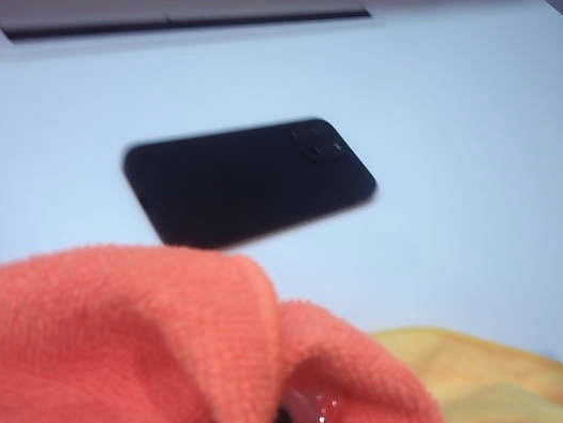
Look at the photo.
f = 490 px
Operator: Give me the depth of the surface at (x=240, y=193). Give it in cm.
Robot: It's 29.7 cm away.
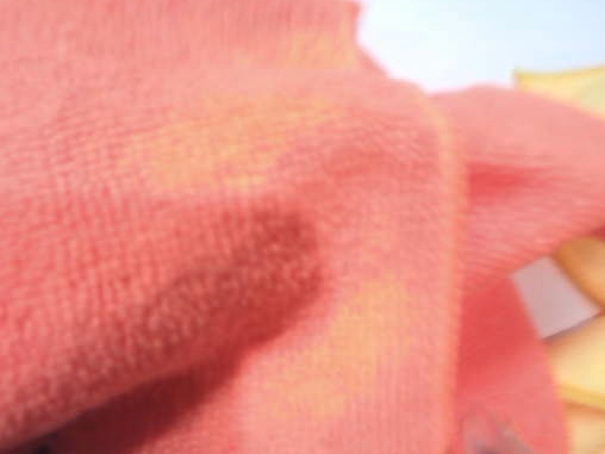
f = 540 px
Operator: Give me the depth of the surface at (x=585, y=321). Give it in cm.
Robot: It's 19.2 cm away.
